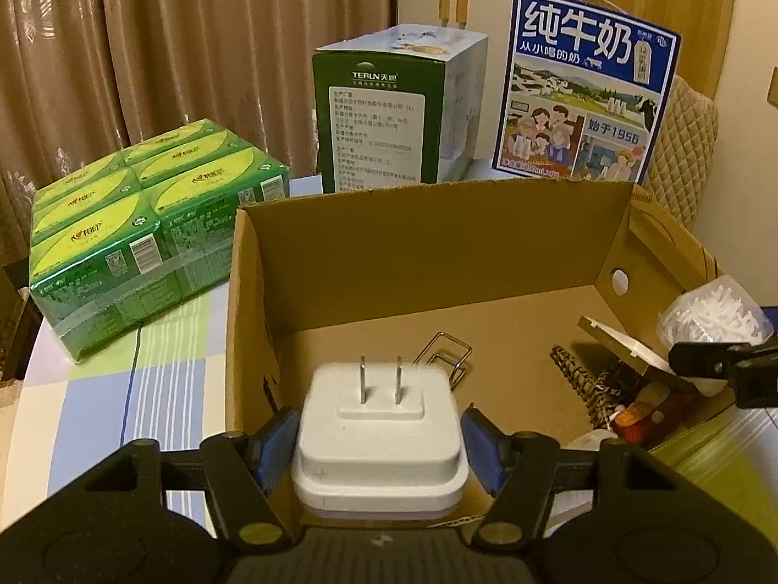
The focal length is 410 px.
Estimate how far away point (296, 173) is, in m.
1.330
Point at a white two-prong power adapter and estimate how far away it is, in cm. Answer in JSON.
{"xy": [381, 448], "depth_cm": 12.2}
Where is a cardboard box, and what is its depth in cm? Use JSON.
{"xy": [399, 96], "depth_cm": 32.2}
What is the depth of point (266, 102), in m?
1.130
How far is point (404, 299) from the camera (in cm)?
34.7
